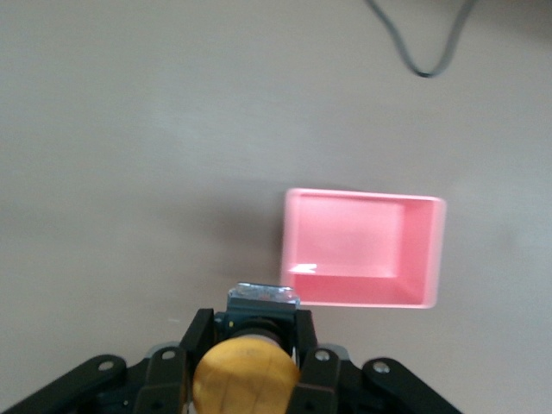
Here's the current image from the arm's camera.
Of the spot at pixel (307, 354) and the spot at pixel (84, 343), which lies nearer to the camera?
The spot at pixel (307, 354).

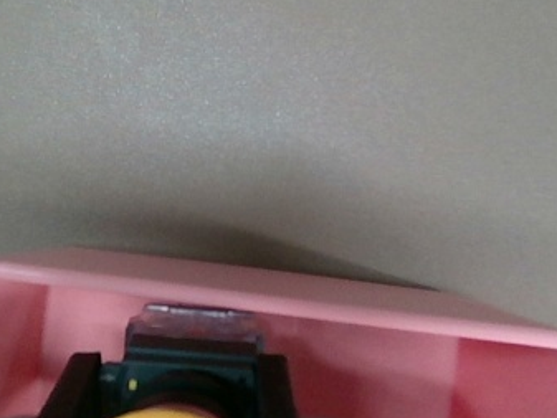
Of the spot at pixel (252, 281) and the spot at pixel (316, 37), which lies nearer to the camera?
The spot at pixel (252, 281).

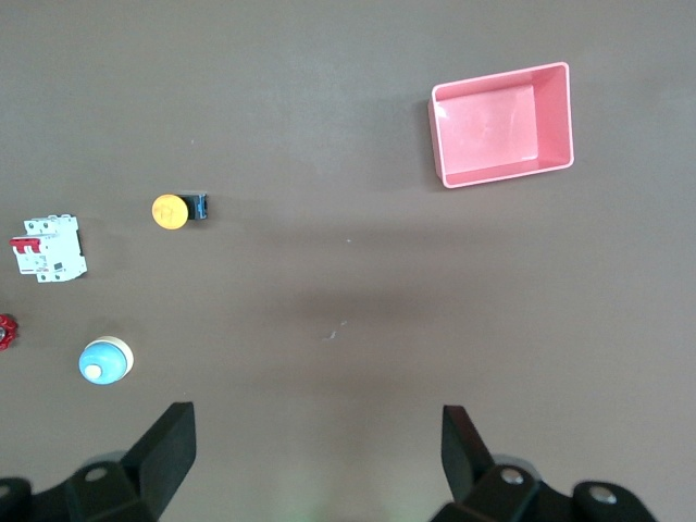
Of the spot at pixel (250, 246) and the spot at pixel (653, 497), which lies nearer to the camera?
The spot at pixel (250, 246).

